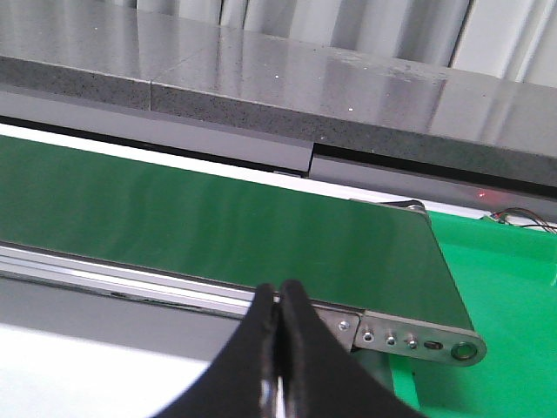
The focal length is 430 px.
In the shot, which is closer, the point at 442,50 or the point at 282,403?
the point at 282,403

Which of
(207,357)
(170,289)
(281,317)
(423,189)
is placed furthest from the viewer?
(423,189)

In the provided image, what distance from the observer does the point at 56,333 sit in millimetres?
313

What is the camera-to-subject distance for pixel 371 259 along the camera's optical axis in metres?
0.329

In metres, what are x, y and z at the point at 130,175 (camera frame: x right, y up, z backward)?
(-0.129, 0.021, -0.385)

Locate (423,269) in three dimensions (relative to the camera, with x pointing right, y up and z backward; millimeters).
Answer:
(113, -54, -330)

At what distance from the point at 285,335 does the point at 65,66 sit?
1.880 feet

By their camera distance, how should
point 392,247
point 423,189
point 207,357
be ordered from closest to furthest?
point 207,357
point 392,247
point 423,189

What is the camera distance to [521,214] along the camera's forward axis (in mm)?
596

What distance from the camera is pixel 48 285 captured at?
0.314m

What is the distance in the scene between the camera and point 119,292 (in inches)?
11.23

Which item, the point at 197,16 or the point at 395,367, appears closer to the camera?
the point at 395,367

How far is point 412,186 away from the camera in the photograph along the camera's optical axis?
23.90 inches

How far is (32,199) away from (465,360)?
1.078 ft

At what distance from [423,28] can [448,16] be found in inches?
2.50

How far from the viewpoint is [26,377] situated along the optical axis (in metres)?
0.279

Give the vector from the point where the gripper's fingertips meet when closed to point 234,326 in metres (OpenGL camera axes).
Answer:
(-0.032, -0.058, -0.187)

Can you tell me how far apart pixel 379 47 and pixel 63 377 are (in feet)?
3.461

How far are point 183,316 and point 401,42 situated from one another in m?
1.011

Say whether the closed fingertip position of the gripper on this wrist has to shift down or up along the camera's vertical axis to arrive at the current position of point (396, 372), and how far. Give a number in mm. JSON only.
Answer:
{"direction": "down", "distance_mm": 84}

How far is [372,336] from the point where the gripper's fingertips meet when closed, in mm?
181

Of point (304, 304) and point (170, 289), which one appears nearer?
point (304, 304)

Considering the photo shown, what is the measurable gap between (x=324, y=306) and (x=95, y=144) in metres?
0.441

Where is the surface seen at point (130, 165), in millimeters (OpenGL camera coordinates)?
(-135, 32, -401)

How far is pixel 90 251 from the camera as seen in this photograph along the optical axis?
0.938 ft

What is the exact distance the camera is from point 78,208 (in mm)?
328

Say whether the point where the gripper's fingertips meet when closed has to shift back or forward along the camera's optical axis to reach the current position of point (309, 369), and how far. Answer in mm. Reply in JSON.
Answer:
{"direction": "back", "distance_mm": 43}
